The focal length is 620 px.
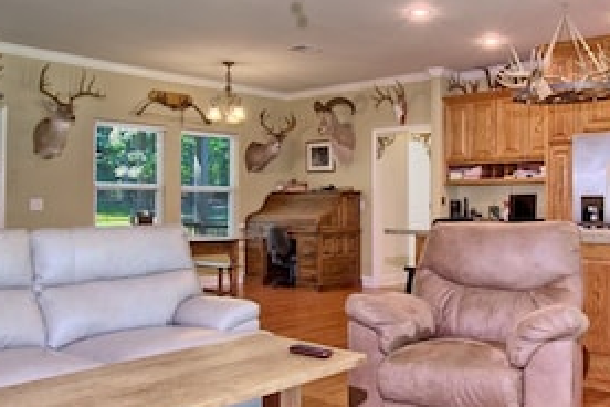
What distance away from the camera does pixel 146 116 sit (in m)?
7.88

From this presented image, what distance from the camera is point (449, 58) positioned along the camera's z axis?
681 cm

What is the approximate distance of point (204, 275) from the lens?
6.83 metres

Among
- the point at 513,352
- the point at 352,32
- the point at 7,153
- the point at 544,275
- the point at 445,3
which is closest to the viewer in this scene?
the point at 513,352

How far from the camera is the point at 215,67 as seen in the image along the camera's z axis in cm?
760

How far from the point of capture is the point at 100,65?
744cm

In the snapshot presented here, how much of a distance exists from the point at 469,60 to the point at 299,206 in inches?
120

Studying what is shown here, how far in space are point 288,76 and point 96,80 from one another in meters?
2.21

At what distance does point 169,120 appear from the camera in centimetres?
808

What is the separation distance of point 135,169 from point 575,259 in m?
6.08

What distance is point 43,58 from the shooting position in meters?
7.04

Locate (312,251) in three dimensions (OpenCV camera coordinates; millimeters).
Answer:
(142, 604, 8059)

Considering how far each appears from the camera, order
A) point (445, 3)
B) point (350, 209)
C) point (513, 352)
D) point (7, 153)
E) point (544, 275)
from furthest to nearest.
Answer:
point (350, 209) → point (7, 153) → point (445, 3) → point (544, 275) → point (513, 352)

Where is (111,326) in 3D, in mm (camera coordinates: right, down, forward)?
(-907, 590, 3185)

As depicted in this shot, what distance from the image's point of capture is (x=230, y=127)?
28.6ft

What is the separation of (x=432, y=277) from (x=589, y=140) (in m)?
3.28

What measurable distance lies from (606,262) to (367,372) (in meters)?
1.72

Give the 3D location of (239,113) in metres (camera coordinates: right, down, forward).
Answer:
(-0.67, -0.99, 7.02)

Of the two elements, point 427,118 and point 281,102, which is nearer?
point 427,118

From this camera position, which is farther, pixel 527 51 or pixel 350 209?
pixel 350 209

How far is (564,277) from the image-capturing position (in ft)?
9.36

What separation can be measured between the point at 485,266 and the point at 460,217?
4102mm

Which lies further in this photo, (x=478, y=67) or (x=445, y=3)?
(x=478, y=67)
